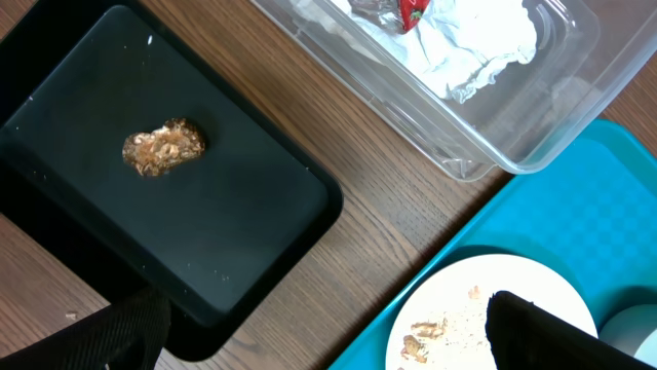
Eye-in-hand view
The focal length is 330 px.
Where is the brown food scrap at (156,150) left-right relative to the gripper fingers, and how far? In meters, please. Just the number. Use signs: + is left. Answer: 0.142
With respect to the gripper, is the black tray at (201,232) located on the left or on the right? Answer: left
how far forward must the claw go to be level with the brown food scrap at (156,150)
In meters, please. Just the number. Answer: 0.186
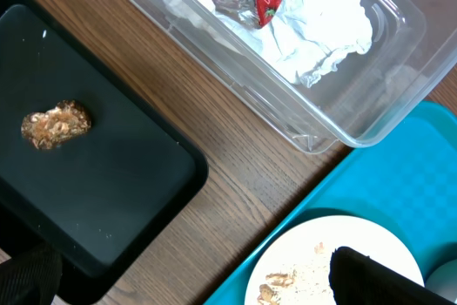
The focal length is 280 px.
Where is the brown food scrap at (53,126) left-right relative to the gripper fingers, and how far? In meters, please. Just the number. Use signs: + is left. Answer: 0.139
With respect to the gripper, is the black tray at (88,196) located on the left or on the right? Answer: left
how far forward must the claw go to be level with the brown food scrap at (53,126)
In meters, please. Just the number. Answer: 0.186
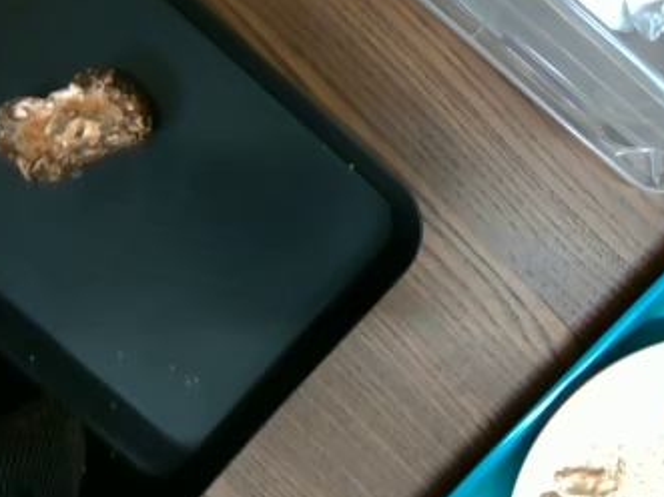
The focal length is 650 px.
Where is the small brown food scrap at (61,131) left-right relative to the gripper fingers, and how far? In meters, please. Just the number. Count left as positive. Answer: 0.136
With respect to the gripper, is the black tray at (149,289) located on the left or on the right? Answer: left
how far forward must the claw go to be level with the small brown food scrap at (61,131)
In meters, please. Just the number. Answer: 0.180
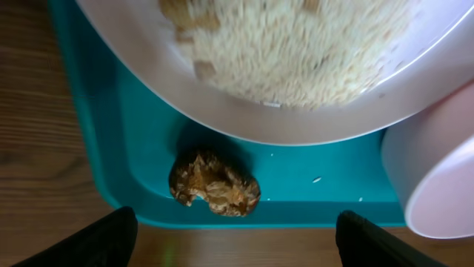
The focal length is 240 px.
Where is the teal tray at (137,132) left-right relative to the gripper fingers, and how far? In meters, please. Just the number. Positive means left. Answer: 0.058
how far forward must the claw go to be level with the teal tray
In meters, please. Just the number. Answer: 0.055
